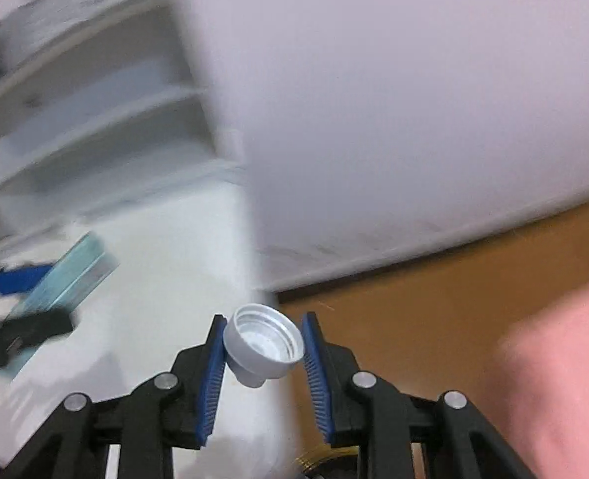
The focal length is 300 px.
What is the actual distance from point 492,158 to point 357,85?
0.530 m

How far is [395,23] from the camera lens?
0.492 metres

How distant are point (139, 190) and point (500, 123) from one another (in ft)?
3.095

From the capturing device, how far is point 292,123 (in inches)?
24.02

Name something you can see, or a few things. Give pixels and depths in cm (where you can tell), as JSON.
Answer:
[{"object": "small white bottle cap", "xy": [263, 347], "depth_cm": 10.9}, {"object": "wooden floor", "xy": [411, 283]}]

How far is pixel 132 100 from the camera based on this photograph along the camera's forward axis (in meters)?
0.475

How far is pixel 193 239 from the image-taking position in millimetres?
328

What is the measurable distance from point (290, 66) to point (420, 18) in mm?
321

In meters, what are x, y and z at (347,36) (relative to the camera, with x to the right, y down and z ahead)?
(0.116, -0.404, 0.502)

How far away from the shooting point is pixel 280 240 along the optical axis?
0.834 m

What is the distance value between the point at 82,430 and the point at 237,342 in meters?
0.064

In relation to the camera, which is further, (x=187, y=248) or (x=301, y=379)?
(x=301, y=379)

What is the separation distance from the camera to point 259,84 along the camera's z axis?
0.535 metres

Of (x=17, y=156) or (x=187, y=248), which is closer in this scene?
(x=187, y=248)

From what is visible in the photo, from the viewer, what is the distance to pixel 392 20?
0.486 meters

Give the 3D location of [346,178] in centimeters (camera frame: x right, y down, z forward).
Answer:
(13.1, -15.1, 73.7)

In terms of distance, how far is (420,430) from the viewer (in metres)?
0.066

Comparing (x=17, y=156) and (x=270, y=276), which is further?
(x=270, y=276)
